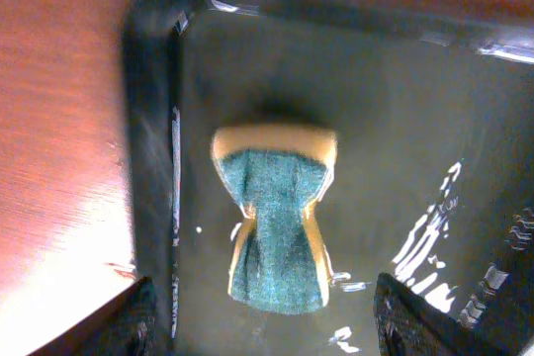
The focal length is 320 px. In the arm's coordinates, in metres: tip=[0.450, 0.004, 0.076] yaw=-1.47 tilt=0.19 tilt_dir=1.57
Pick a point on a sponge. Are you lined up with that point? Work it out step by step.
Sponge: at (274, 158)
Going straight down, the gripper lands at: (291, 197)
Gap right in the image ~ -0.008 m
Gap up in the image ~ 0.019 m
Image right, in the arm's axes = (cos(yaw), sin(yaw)) = (cos(-1.47), sin(-1.47)) = (0.101, -0.995)
Image up, in the arm's axes = (-sin(yaw), cos(yaw)) = (0.995, 0.101)
Move = gap right * image right + gap up * image up = -0.008 * (0.101, -0.995) + 0.019 * (0.995, 0.101) = (0.018, 0.010) m
New position = tip + move = (0.450, 0.004) + (0.018, 0.010) = (0.468, 0.014) m
Distance to move = sqrt(0.018**2 + 0.010**2) = 0.021 m
Lined up (within 0.02 m)? 0.021 >= 0.02, so no
